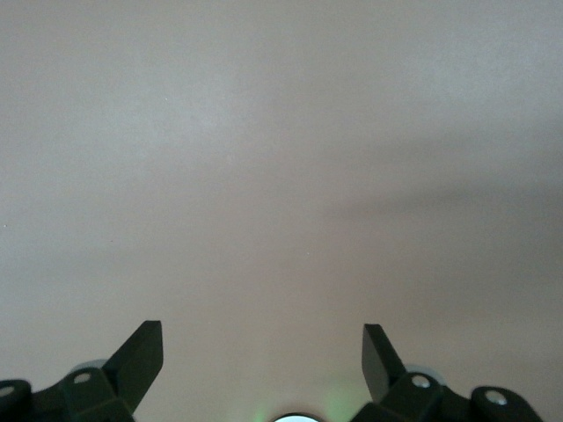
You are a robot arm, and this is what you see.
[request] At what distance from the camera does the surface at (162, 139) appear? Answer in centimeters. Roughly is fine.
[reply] I'd say 56 centimeters.
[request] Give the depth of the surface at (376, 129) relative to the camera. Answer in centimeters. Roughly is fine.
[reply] About 54 centimeters.
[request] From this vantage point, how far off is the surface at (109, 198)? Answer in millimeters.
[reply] Its depth is about 590 millimeters.
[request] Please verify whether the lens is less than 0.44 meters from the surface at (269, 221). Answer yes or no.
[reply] No
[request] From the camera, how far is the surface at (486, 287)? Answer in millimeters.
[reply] Around 599 millimeters.
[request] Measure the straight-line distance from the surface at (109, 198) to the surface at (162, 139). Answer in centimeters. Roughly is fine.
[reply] approx 14 centimeters
